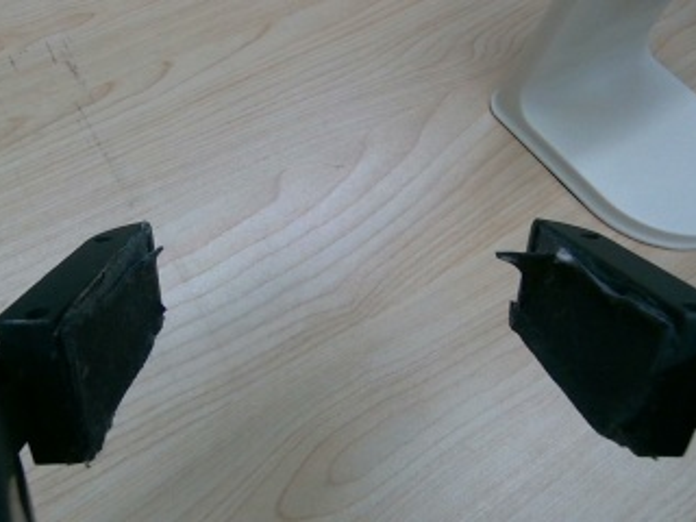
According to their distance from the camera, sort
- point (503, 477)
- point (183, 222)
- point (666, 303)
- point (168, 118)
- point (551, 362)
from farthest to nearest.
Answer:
point (168, 118) > point (183, 222) > point (503, 477) > point (551, 362) > point (666, 303)

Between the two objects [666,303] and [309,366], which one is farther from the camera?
[309,366]

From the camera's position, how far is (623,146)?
0.831 feet

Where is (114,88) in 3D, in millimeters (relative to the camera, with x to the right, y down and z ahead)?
(-125, -92, 241)

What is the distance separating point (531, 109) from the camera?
0.253 m

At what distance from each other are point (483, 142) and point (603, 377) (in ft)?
0.632

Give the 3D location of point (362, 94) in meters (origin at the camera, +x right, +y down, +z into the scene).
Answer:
(0.007, -0.092, 0.262)

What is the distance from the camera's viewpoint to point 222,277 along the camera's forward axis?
0.204 m

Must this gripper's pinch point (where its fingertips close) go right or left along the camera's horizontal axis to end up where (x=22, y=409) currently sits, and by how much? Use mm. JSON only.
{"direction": "left", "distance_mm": 44}

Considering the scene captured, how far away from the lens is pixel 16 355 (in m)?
0.065

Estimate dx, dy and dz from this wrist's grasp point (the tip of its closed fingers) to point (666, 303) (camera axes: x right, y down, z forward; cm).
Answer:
(5.3, 1.1, -3.1)

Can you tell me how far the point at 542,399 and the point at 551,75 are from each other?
0.160 m

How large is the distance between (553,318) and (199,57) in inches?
9.38

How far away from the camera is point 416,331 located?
0.206m

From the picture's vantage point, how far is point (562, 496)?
0.185 m

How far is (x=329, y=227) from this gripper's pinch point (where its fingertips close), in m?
0.115

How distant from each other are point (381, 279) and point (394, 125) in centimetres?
9.1

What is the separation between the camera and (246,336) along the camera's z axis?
0.194 meters

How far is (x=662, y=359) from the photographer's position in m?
0.075

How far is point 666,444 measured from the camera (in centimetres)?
8.1

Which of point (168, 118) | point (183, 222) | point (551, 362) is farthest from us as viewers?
point (168, 118)

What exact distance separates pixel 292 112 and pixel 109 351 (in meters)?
0.197

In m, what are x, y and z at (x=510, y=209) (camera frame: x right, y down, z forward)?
(0.079, -0.025, 0.241)

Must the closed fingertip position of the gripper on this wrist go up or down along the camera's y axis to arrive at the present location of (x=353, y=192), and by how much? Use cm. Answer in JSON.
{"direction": "up", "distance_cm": 2.9}

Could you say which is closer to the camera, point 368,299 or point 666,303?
point 666,303

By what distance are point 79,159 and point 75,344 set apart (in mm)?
188

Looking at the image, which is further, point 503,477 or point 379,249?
point 379,249
